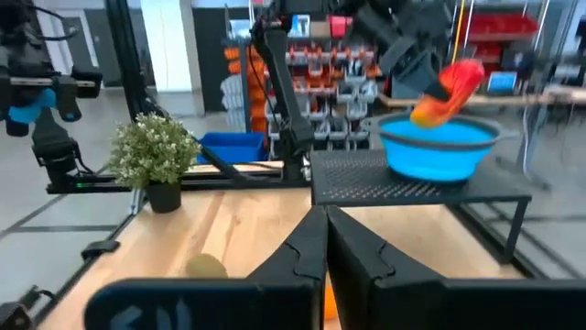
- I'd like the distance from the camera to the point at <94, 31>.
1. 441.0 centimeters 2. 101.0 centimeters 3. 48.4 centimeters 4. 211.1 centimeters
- 1. 441.0 centimeters
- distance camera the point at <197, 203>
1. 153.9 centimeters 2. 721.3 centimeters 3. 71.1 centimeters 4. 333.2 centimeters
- 3. 71.1 centimeters
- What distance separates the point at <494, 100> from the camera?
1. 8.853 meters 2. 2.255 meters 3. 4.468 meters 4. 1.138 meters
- 2. 2.255 meters
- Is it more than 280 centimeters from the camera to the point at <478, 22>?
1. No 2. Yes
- 2. Yes
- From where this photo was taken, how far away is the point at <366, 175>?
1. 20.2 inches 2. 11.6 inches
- 1. 20.2 inches
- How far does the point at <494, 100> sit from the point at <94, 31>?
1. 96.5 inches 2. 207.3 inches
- 2. 207.3 inches
